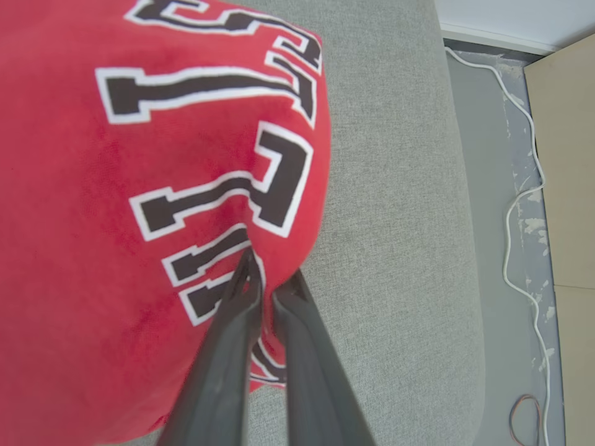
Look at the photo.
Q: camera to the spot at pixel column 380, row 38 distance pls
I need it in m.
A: 0.247 meters
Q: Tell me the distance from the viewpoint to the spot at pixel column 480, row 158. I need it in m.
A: 0.861 meters
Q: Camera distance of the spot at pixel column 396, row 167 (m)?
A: 0.236 meters
